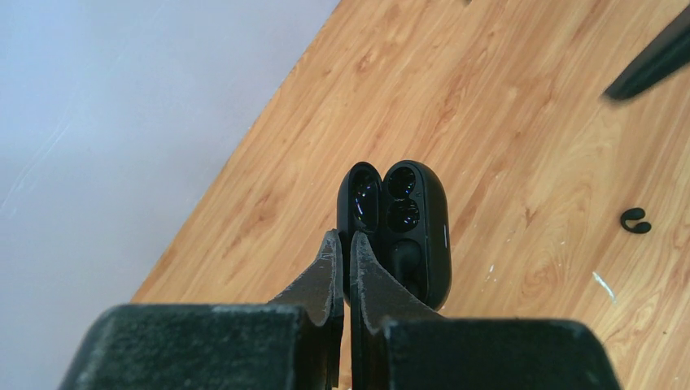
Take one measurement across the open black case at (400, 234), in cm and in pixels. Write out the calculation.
True size ~ 4.6 cm
Edges: (339, 237), (448, 233)
Apparent size = sqrt((448 - 339)**2 + (237 - 233)**2) = 109 px
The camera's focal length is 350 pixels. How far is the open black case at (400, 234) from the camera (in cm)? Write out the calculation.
Distance = focal length * true size / apparent size = 350 * 4.6 / 109 = 14.8 cm
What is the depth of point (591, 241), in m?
0.368
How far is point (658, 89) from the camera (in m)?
0.400
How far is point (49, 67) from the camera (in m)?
0.422
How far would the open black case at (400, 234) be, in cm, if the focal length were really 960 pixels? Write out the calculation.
Distance = focal length * true size / apparent size = 960 * 4.6 / 109 = 40.5 cm
